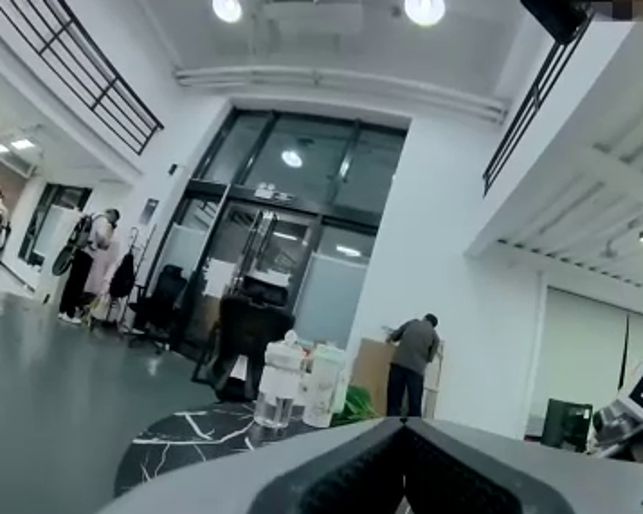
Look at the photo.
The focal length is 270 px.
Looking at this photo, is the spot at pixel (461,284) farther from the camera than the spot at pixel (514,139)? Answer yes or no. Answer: Yes
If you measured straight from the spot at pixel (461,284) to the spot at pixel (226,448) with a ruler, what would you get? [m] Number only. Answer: 3.3
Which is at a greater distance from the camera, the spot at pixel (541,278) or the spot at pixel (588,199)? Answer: spot at pixel (541,278)
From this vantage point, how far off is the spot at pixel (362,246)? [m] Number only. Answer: 3.8
